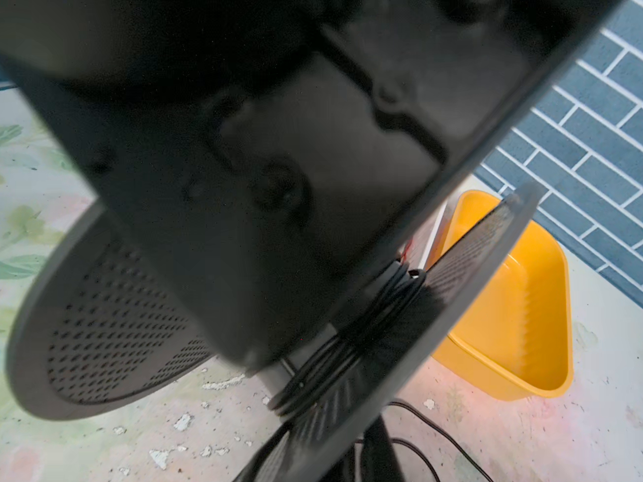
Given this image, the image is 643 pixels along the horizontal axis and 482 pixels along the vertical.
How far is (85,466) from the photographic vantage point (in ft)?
0.81

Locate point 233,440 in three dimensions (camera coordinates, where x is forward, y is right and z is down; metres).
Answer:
(0.274, -0.068, 0.148)

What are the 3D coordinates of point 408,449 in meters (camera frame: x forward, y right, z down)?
(0.299, 0.081, 0.179)

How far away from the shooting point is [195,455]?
0.26 metres

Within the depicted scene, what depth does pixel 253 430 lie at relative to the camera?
28.1 cm

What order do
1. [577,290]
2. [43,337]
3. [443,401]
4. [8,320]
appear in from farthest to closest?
[577,290] → [443,401] → [8,320] → [43,337]

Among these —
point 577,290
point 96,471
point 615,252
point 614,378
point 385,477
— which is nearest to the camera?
point 385,477

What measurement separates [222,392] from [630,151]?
61.9 centimetres

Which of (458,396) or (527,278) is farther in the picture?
(527,278)

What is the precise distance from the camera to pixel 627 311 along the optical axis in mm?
490

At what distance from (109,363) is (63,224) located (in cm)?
27.9

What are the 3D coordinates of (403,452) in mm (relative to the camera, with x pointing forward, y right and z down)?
(297, 75, 179)

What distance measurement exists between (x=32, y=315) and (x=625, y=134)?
65.4 cm

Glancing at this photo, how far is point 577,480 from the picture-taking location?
31.9 cm

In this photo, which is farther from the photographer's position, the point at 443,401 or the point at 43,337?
the point at 443,401

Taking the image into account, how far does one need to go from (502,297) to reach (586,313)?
156 millimetres

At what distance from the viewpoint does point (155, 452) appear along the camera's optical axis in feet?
0.85

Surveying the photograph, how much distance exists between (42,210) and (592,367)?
25.69 inches

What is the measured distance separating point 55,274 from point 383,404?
7.8 cm

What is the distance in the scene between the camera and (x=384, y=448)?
3.02 inches

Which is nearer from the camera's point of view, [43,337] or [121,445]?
[43,337]

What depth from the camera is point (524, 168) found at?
56.3cm

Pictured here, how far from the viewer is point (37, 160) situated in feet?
1.24
